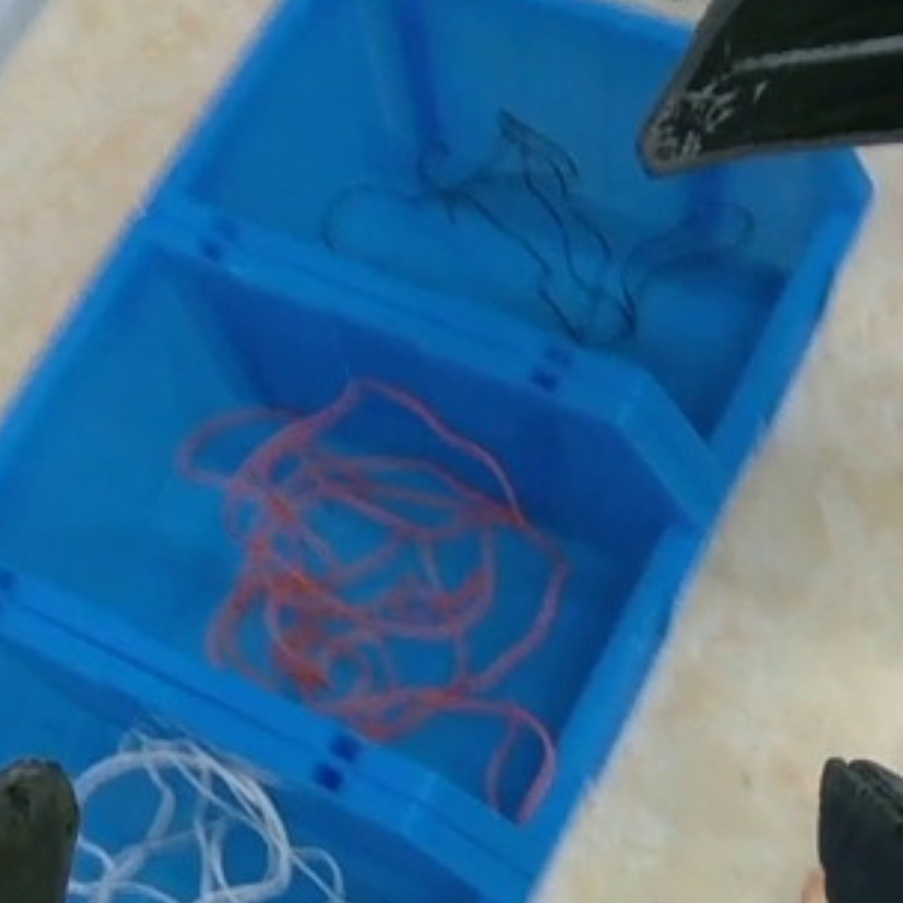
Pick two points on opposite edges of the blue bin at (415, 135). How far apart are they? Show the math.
True size ≈ 24.2 cm
Edge pixels: (263, 35), (816, 315)
Size in the image = sqrt((816 - 263)^2 + (315 - 35)^2) = 620 px
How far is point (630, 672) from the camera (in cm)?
45.9
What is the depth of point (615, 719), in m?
0.463
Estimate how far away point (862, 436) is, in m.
0.536
